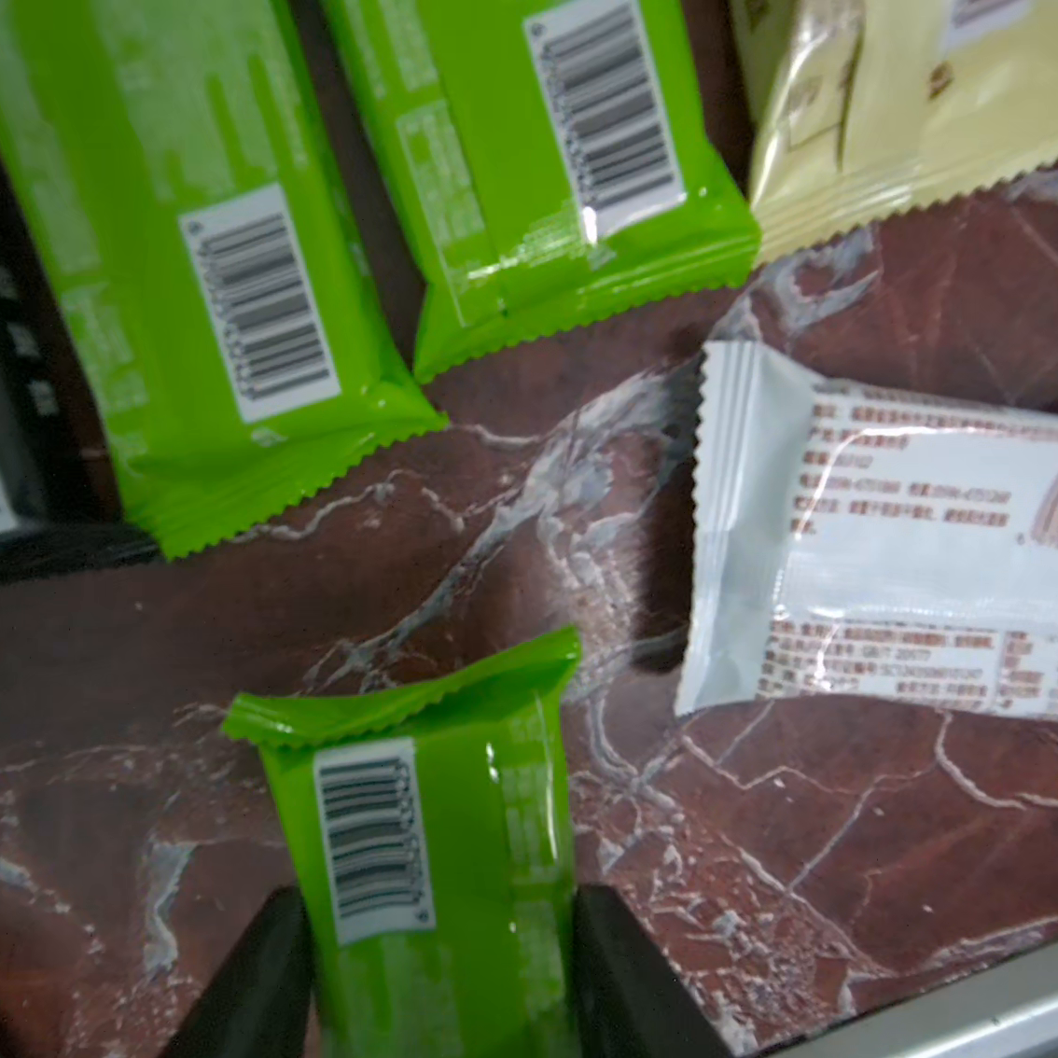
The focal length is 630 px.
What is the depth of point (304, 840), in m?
0.09
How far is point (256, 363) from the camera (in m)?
0.09
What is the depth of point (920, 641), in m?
0.10
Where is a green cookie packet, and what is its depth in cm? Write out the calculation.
Location: (568, 200)
Edge pixels: (390, 187), (700, 109)
Apparent span = sqrt((700 - 390)**2 + (187 - 109)**2) = 320 px
Real span ~ 4.2 cm
Distance from the camera = focal length * real span / apparent span = 630 * 4.2 / 320 = 8.3 cm
